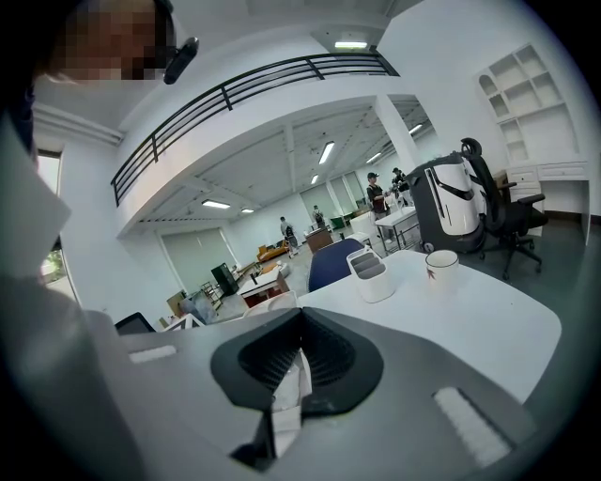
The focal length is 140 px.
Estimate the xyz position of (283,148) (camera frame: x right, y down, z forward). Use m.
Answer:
(-0.430, -1.856, 2.662)

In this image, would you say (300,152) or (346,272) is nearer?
(346,272)

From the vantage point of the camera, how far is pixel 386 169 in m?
4.358

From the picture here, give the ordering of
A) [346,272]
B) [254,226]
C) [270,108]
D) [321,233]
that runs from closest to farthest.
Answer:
[346,272], [270,108], [321,233], [254,226]

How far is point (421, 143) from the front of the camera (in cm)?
298.1

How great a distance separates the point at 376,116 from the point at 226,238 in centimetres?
563.7

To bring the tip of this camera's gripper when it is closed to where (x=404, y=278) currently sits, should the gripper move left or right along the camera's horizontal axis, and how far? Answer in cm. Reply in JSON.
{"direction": "right", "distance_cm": 32.4}

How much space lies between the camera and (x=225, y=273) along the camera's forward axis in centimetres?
392.5

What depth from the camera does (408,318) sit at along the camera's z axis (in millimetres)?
256

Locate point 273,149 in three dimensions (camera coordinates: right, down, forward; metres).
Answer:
(-0.601, -1.760, 2.540)

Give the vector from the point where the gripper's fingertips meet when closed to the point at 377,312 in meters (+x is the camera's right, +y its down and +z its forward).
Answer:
(0.201, 0.143, 0.214)

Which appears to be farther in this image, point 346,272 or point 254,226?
point 254,226

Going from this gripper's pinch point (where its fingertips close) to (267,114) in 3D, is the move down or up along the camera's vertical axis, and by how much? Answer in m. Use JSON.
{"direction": "up", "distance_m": 1.596}

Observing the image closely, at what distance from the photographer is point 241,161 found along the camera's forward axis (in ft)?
7.918

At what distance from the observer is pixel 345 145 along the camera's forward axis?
140.64 inches

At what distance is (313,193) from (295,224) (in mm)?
1266

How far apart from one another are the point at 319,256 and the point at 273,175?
3.694 meters

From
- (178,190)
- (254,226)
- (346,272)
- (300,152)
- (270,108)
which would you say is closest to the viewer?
(346,272)

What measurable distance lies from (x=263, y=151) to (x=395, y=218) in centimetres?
257.4

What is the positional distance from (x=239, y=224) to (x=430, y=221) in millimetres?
5154

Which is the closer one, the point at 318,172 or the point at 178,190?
the point at 178,190

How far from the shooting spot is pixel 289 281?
327.0 cm

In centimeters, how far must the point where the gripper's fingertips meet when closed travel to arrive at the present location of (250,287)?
193.1

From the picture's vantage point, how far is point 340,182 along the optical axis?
4.877 m

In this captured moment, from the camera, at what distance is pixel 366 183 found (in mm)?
4801

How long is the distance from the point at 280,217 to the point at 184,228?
124.40 inches

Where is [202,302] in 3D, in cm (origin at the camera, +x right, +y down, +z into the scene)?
(-234.1, 149.0, 269.7)
